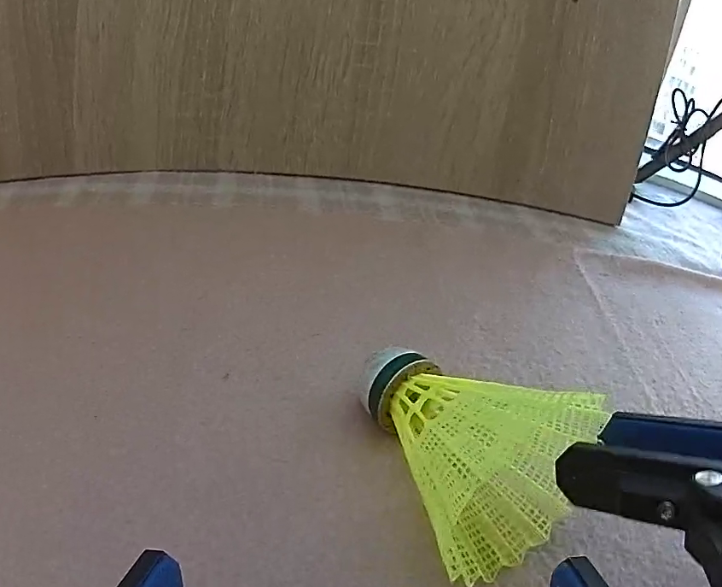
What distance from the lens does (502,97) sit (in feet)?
1.019

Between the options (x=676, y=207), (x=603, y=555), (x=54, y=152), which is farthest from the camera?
(x=676, y=207)

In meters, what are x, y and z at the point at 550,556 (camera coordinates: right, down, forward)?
(0.060, 0.080, 0.141)

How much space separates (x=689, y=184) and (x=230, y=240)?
491mm

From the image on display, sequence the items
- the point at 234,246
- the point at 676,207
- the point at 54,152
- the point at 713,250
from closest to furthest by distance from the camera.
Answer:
1. the point at 234,246
2. the point at 54,152
3. the point at 713,250
4. the point at 676,207

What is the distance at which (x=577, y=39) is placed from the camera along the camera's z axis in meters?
0.294

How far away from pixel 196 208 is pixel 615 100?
0.277 metres

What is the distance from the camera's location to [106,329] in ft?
0.628

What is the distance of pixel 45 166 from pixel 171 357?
0.204 meters

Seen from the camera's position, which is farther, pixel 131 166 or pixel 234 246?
pixel 131 166

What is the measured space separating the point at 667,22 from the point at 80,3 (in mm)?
373

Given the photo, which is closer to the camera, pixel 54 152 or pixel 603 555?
pixel 603 555

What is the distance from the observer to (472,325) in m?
0.227

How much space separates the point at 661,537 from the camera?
5.93 inches

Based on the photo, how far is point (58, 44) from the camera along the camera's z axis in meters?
0.258

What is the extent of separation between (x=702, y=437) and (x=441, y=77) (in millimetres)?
255

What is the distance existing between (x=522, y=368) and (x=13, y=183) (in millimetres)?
325

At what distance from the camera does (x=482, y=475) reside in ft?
0.428

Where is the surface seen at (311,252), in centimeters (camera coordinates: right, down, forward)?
(-2.4, -2.0, 25.4)

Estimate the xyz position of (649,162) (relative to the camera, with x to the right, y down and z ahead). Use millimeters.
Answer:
(265, -136, 432)

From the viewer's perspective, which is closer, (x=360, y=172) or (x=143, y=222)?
(x=143, y=222)

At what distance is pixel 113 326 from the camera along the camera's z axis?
193 millimetres

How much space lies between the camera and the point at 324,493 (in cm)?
14.9
